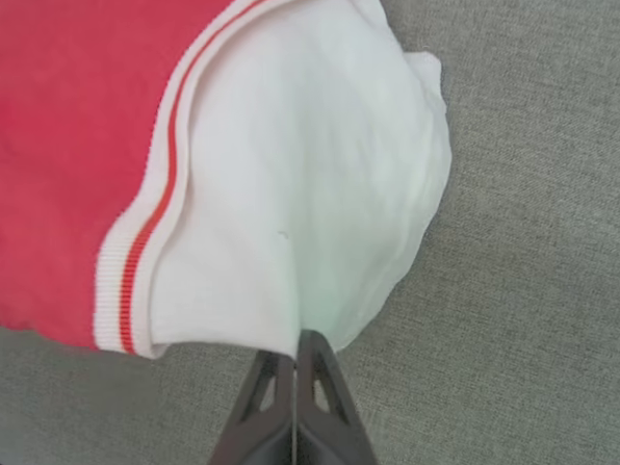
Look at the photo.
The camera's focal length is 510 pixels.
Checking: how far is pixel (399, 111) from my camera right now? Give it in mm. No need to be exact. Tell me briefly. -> Roughly 166 mm.
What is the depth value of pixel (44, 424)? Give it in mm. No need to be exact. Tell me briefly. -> It's roughly 225 mm from the lens.
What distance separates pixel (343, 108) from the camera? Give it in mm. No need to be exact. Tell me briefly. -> Approximately 156 mm.
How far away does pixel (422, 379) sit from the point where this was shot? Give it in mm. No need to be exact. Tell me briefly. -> 196 mm from the camera.
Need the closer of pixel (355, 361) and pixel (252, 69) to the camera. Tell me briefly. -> Closer: pixel (252, 69)
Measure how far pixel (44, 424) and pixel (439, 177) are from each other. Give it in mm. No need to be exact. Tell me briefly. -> It's about 202 mm.
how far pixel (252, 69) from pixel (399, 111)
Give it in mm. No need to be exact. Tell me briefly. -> Roughly 51 mm in a straight line.
